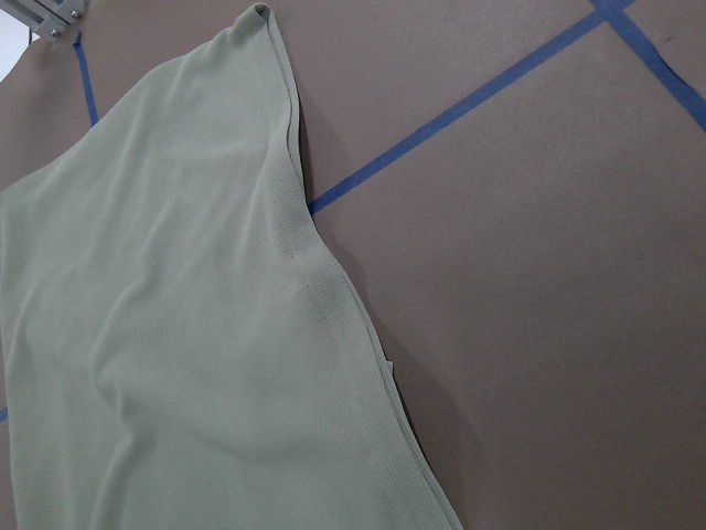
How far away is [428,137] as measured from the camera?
0.333 m

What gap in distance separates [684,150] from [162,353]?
14.04 inches

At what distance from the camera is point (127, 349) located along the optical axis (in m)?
0.391

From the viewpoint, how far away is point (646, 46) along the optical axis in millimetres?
285

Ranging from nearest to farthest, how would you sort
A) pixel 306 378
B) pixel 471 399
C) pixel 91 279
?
pixel 471 399 < pixel 306 378 < pixel 91 279

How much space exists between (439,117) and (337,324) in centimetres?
14.9

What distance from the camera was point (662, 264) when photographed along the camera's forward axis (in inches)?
10.04

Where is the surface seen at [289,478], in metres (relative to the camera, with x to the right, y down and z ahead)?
(-0.040, 0.132, 0.313)

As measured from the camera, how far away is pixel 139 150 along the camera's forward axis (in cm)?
46.2

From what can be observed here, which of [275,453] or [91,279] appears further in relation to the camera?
[91,279]

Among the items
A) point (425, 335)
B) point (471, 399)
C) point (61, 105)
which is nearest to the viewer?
point (471, 399)

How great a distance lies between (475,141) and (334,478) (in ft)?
0.722

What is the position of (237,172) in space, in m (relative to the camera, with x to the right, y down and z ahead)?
(-0.092, -0.071, 0.400)

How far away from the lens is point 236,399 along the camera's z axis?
0.340 m

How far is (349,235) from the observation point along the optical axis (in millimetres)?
341

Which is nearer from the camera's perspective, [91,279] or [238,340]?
[238,340]

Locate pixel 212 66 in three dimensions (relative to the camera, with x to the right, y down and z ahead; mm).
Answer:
(-124, -172, 447)

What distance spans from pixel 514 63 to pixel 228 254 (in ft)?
0.770

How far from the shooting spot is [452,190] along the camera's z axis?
0.315 m

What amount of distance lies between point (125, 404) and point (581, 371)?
0.315 meters

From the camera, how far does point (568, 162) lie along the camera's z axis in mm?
288

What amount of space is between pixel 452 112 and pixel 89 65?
41.4 centimetres

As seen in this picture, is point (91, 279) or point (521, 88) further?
point (91, 279)
